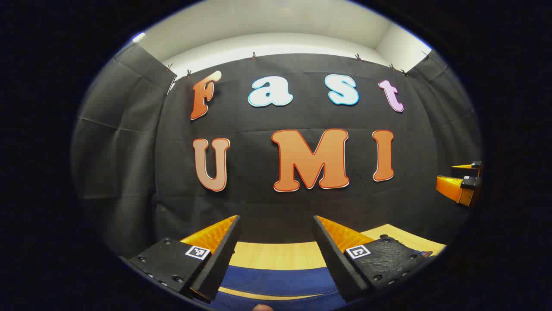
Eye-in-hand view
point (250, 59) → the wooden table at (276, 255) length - 146 centimeters
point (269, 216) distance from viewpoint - 72 centimeters
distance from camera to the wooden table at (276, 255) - 63 centimeters
